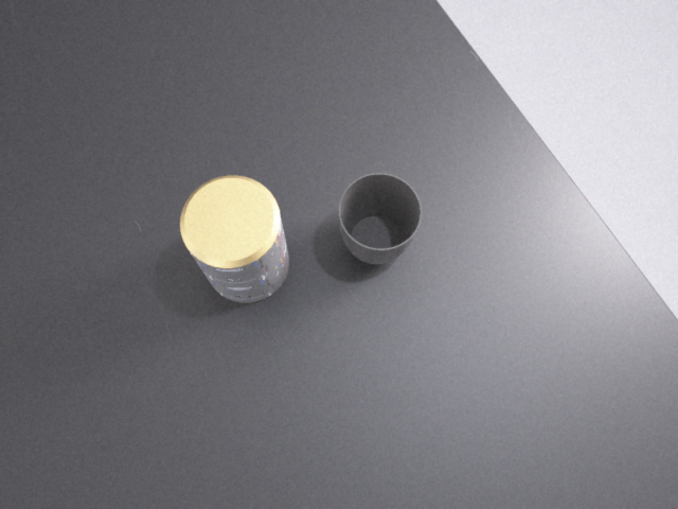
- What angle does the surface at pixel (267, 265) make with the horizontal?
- 90 degrees
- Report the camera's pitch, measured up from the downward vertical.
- 19 degrees
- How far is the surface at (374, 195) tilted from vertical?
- 9 degrees
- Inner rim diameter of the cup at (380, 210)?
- 6.5 centimeters
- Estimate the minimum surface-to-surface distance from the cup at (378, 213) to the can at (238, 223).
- 4.6 centimeters
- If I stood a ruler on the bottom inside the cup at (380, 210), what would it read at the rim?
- 6.8 centimeters
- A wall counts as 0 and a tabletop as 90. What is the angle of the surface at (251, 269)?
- 0 degrees
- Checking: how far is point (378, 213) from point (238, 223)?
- 16.0 centimeters
